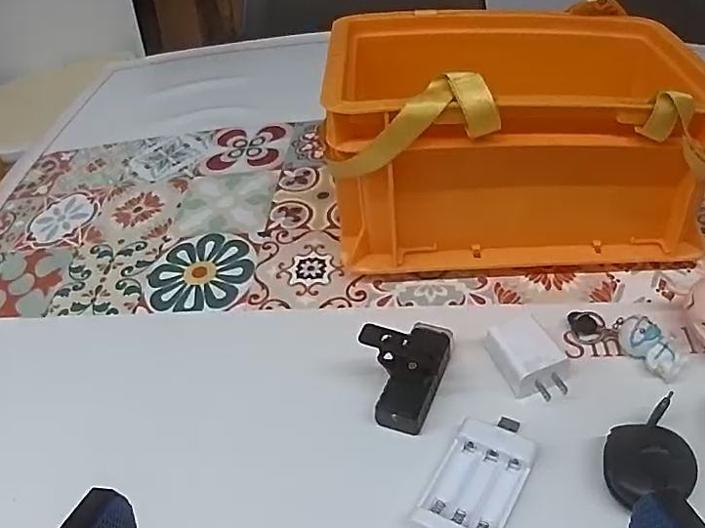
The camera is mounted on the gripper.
- Would the white battery charger at pixel (474, 486) fit inside a box that only just holds the empty orange crate at pixel (527, 149)?
- Yes.
- Which would use up more space in a suitcase: the empty orange crate at pixel (527, 149) or the white battery charger at pixel (474, 486)?
- The empty orange crate.
- Printed on a clear overhead transparency and flipped over, which side of the white plug at pixel (524, 356) would the black clip mount at pixel (407, 374) show up on, left or right?
- Right.
- If a banner gradually covered the image from the bottom up, which of the black clip mount at pixel (407, 374) or the white battery charger at pixel (474, 486) would be hidden first?
- The white battery charger.
- If you traced a finger across the picture starting from its right side, would it hit the white plug at pixel (524, 356) after the black clip mount at pixel (407, 374)?
- No.
